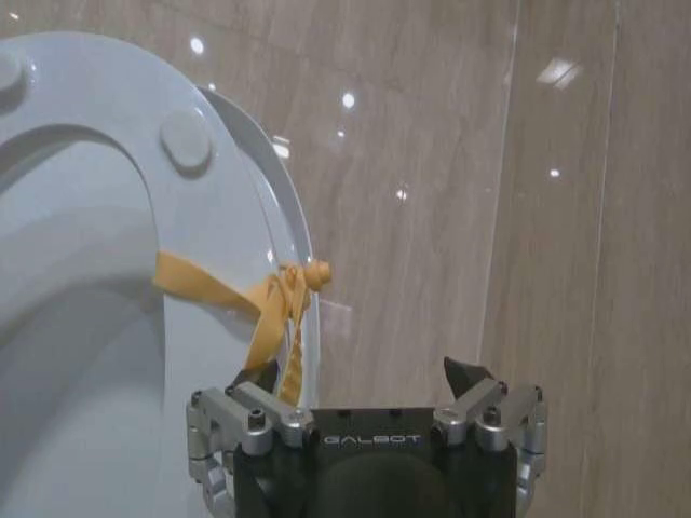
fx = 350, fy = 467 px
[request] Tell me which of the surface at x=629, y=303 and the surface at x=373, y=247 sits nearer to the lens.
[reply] The surface at x=629, y=303
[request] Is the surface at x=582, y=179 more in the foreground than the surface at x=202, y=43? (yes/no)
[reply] Yes
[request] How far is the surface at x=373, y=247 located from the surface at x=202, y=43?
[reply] 0.416 m
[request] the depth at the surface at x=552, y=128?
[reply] 0.569 m
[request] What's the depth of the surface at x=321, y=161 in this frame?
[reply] 0.637 m
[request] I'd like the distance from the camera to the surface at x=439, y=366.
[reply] 0.616 m
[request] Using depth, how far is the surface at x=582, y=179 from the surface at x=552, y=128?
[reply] 0.124 m
